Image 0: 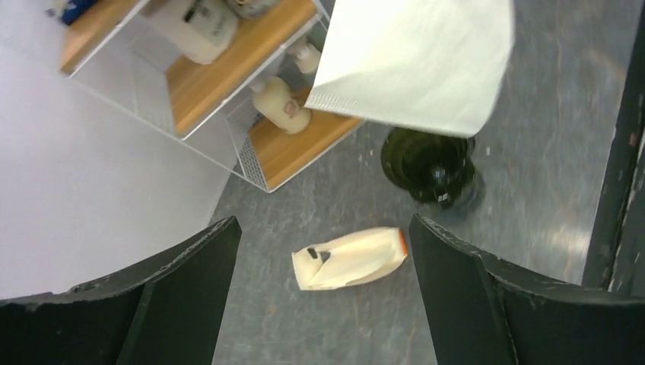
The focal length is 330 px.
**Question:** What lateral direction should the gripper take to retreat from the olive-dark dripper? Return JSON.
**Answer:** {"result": "left"}

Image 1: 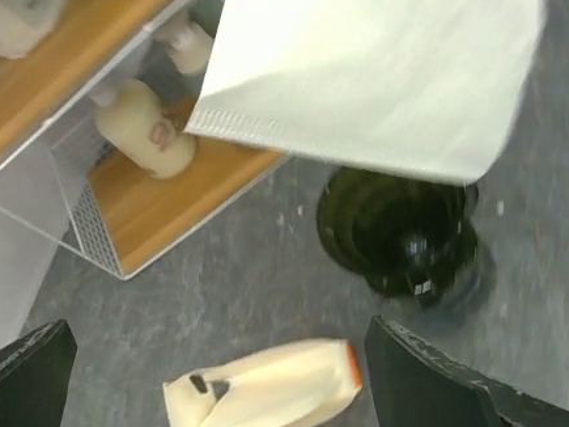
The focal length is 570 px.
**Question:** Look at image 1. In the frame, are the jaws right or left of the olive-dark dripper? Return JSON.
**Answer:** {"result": "left"}

